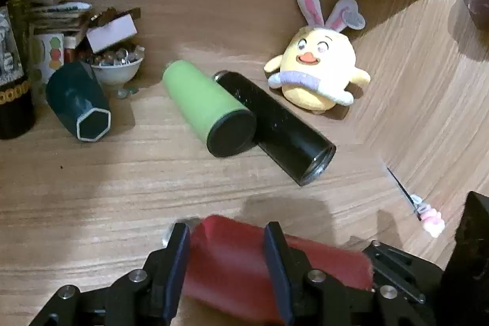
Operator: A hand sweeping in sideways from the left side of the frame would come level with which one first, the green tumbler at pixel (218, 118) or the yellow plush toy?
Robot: the green tumbler
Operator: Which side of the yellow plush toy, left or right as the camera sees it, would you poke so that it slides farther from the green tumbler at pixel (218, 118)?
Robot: left
